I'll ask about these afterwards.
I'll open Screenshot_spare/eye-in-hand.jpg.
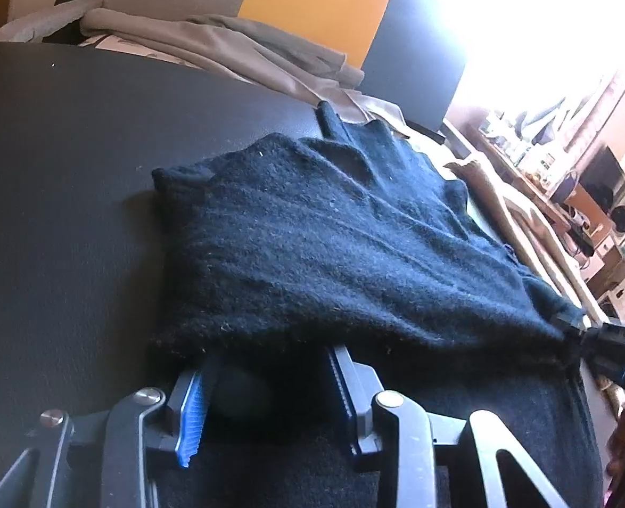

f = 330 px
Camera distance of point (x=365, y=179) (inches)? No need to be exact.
Point (x=365, y=179) sits 10 inches from the camera.
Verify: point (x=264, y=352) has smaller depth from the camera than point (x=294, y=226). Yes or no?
yes
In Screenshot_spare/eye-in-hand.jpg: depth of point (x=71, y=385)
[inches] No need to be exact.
The image puts point (x=71, y=385) at a depth of 4 inches.
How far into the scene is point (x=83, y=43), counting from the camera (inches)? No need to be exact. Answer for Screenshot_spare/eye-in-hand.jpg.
The depth of point (x=83, y=43) is 17 inches.
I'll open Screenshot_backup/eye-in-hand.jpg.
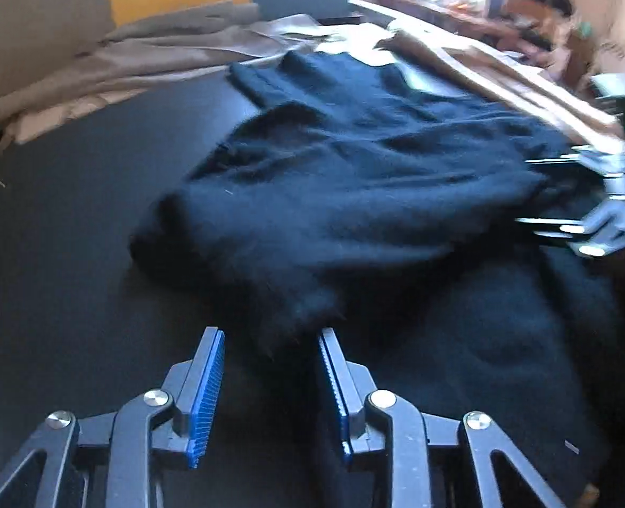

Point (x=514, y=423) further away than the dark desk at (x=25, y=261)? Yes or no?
no
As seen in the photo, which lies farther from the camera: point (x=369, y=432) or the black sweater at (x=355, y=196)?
Depth comparison of point (x=369, y=432) and the black sweater at (x=355, y=196): the farther is the black sweater at (x=355, y=196).
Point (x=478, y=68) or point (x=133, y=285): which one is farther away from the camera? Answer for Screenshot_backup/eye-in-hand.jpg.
Between point (x=478, y=68) and point (x=133, y=285), the one lying at greater depth is point (x=478, y=68).
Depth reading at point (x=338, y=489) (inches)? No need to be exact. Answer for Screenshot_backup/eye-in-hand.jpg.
The camera depth at point (x=338, y=489) is 4 inches.
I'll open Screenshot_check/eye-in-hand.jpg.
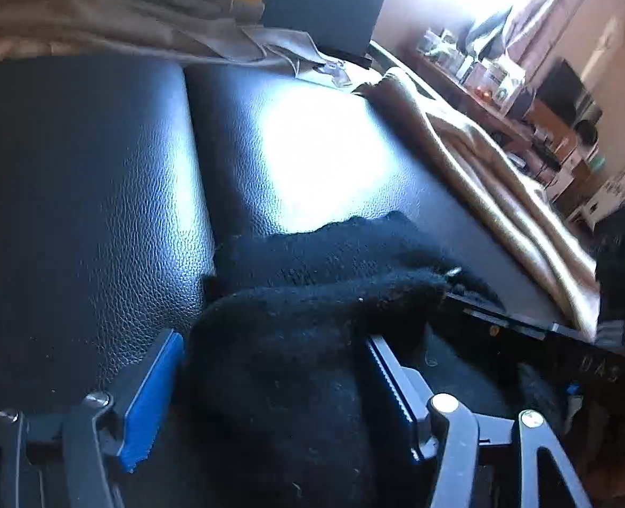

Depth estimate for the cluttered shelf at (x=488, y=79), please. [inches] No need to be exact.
The image puts the cluttered shelf at (x=488, y=79) at a depth of 45 inches.
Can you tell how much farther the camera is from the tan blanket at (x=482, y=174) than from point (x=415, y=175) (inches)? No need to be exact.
The difference in camera distance, the tan blanket at (x=482, y=174) minus point (x=415, y=175), is 2 inches.
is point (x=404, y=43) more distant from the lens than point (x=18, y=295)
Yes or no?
yes
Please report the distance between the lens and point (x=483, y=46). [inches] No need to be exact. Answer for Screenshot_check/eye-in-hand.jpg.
Along the camera's viewing axis, point (x=483, y=46) is 46 inches out.
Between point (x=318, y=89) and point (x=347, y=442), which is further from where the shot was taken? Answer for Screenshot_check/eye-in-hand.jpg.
Given point (x=347, y=442) and point (x=318, y=89), the farther one from the lens is point (x=318, y=89).
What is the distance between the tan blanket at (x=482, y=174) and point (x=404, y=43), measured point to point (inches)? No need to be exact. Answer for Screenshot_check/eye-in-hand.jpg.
The real-world distance between the tan blanket at (x=482, y=174) and point (x=404, y=43) is approximately 46 inches.
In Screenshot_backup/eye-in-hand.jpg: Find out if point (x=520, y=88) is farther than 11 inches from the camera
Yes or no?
yes
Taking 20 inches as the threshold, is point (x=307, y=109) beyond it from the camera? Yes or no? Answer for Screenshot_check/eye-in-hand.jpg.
no
